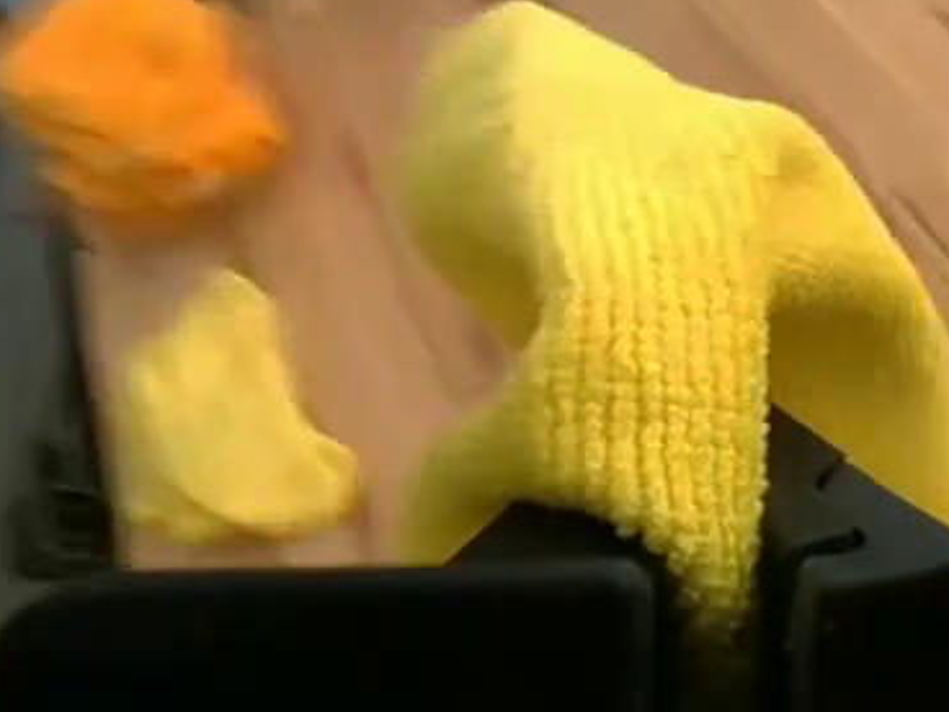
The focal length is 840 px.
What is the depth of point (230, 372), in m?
0.501
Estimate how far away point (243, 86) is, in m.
0.592
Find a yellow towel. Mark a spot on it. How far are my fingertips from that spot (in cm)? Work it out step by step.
Where the fingertips would meet: at (680, 390), depth ≈ 10.9 cm
Yellow towel: at (233, 470), depth ≈ 47.1 cm
Ahead = object depth − fingertip depth = 47.1 − 10.9 = 36.2 cm
Right of the fingertips ≈ -21.8 cm
Down from the fingertips ≈ 10.7 cm
Total distance = √(ahead² + right² + down²) = √(36.2² + (-21.8)² + 10.7²) = 43.6 cm
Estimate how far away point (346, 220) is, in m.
0.566
